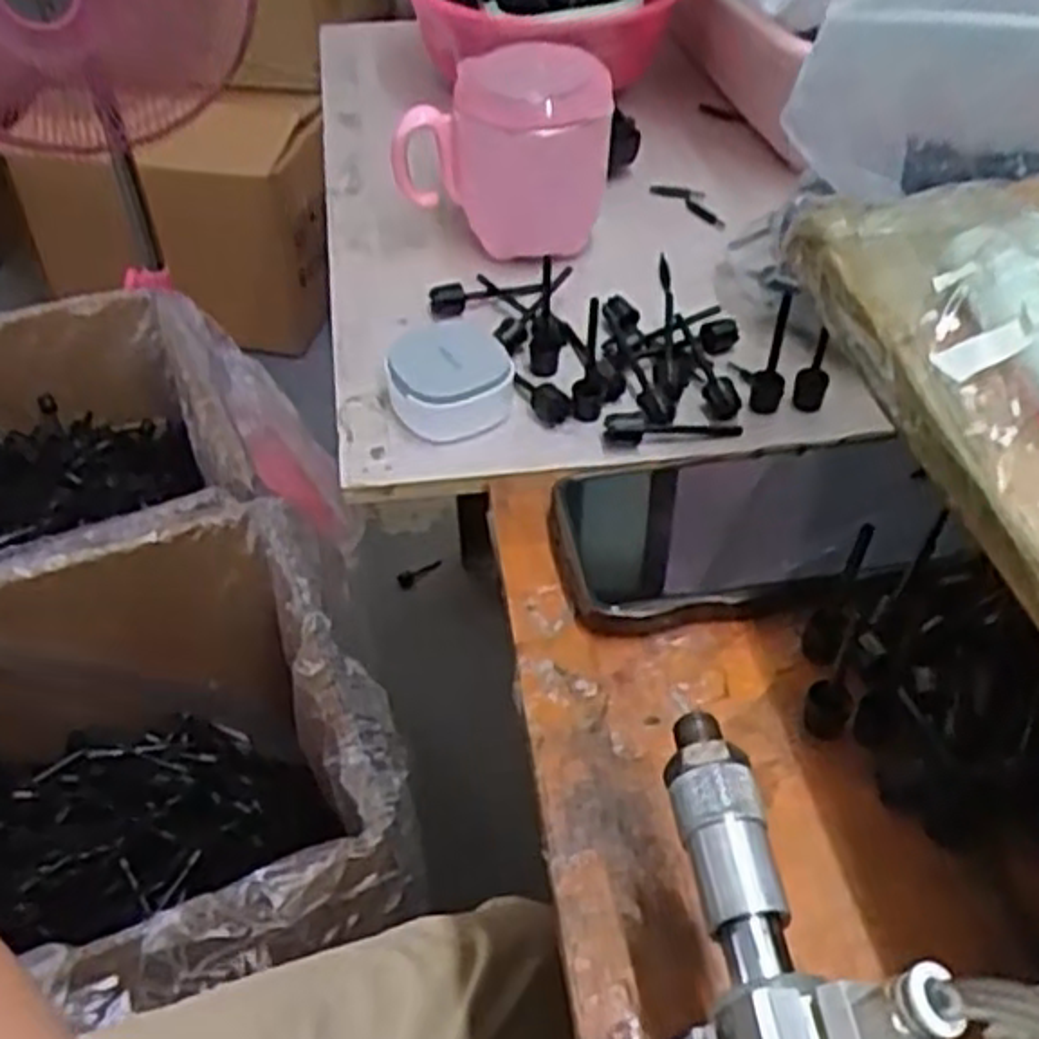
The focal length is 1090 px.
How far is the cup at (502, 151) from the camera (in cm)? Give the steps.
Edges: (390, 151), (609, 151)
Real size ≈ 11.7 cm
Size in pixels = 609 − 390 = 219 px
Distance from the camera = focal length × real size / size in pixels = 1090 × 11.7 / 219 = 58.2 cm
